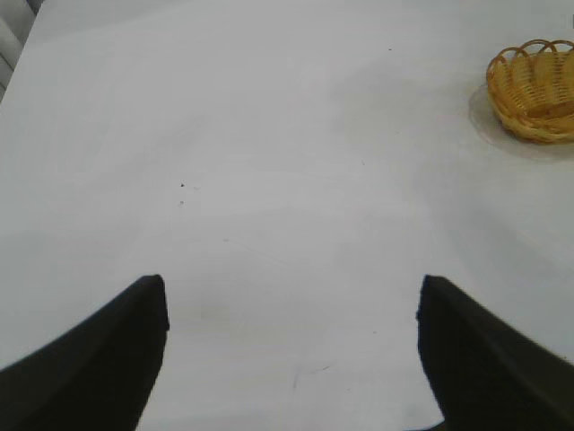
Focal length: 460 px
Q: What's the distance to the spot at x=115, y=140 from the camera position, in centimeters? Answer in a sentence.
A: The spot at x=115, y=140 sits 45.8 centimeters from the camera.
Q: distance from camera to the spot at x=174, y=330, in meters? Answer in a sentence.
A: The depth of the spot at x=174, y=330 is 0.345 meters.
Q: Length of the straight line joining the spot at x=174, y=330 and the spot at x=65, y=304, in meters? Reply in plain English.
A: Straight-line distance, the spot at x=174, y=330 to the spot at x=65, y=304: 0.090 meters.
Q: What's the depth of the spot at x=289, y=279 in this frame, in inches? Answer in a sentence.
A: The spot at x=289, y=279 appears at a camera distance of 14.4 inches.
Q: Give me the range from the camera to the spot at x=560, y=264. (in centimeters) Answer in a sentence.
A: Seen from the camera, the spot at x=560, y=264 lies at a depth of 36.3 centimeters.
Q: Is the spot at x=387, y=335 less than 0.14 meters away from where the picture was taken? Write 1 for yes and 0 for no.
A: 0
